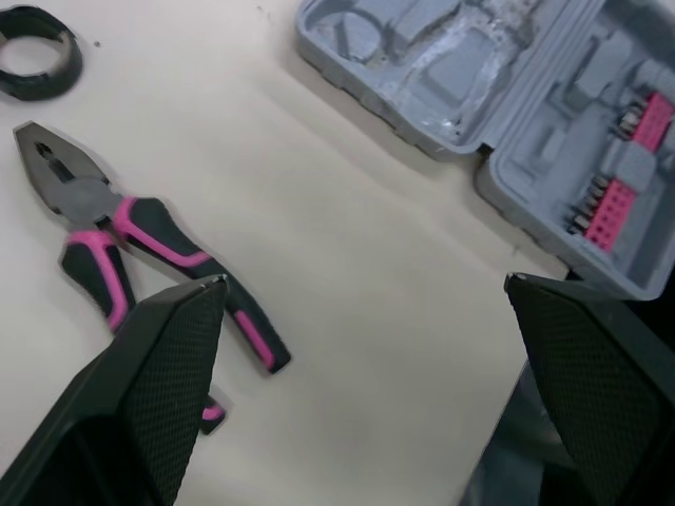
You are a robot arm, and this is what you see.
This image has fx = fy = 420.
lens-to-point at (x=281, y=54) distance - 22.3 cm.
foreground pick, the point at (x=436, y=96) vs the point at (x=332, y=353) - The point at (x=332, y=353).
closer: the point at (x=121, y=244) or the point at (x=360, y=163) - The point at (x=121, y=244).
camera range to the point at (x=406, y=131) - 21.6 cm.
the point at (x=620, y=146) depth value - 24.1 cm.
